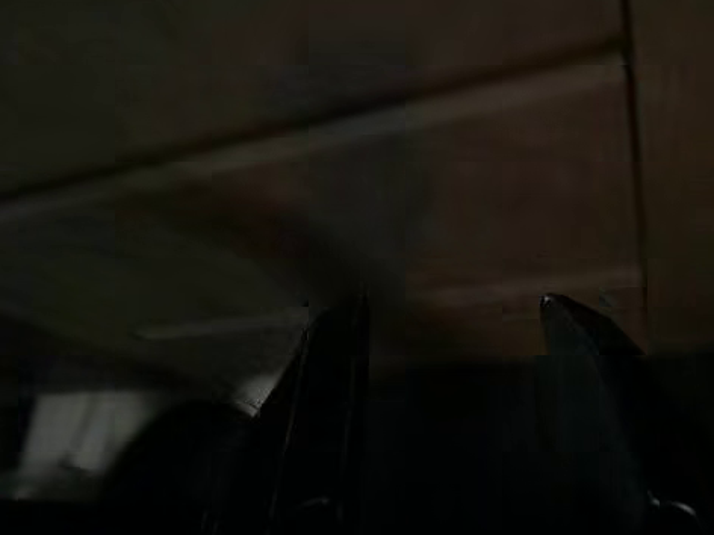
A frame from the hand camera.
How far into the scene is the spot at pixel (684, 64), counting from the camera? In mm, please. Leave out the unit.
222

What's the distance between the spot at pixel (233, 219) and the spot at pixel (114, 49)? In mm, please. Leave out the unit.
145

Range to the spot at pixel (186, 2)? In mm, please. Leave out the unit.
210

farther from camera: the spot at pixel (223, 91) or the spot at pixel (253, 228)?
spot at pixel (253, 228)

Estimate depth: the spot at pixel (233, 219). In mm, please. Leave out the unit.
368

